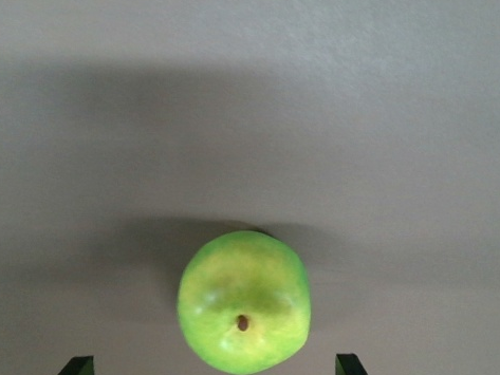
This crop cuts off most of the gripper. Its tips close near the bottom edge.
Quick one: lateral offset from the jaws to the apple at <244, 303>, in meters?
right 0.012 meters
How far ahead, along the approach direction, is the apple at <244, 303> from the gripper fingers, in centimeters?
5.1 centimeters
